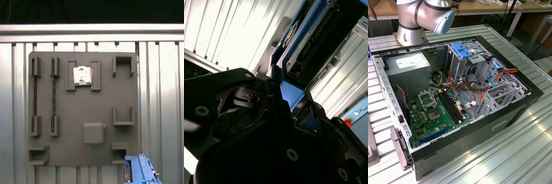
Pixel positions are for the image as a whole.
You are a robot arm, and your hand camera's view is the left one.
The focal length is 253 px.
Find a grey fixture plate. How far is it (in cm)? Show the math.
Position in the image: (83, 111)
Endpoints: (83, 52), (83, 165)
Span in the image = 165 - 52 = 113 px
Real span ~ 21.7 cm
Distance from the camera = focal length * real span / span in the image = 253 * 21.7 / 113 = 48.6 cm
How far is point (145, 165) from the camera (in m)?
0.201
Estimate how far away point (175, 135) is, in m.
0.500
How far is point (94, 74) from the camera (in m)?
0.473
